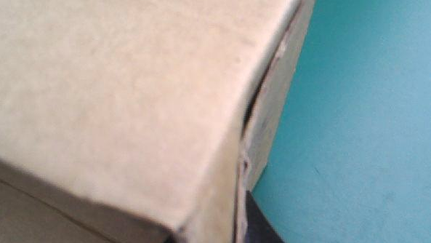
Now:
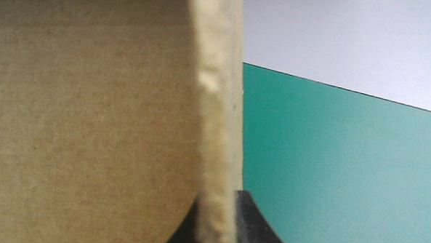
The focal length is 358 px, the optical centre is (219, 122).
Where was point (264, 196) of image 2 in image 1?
[338, 16]
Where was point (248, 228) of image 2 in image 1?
on the gripper
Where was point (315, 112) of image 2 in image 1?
out of view
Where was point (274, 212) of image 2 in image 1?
[355, 36]
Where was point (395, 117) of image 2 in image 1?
out of view
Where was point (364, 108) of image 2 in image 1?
out of view
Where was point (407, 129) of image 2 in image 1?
out of view
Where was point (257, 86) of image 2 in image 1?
out of view
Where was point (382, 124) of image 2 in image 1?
out of view
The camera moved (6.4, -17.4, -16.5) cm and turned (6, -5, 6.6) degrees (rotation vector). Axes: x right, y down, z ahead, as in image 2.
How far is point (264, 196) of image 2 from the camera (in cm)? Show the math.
In image 1: (338, 16)
Lens distortion: small
Without the rotation = (338, 16) rotated by (-6, 5, -6.6) degrees = (359, 38)
Disparity in y = 38 - 196 = -158 px
Pixels from centre = 38 - 122 = -84 px
Depth = (focal length * move down - pixels from centre * move ahead) / disparity = (358 * (-17.4) - (-84) * (-16.5)) / (-158) = (-6229.2 - 1386) / (-158) = -7615.2 / (-158) = 48.2 cm
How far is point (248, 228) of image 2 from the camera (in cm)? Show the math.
In image 1: it moves with the camera, so can't triangulate
Estimated depth ≈ 9.3 cm
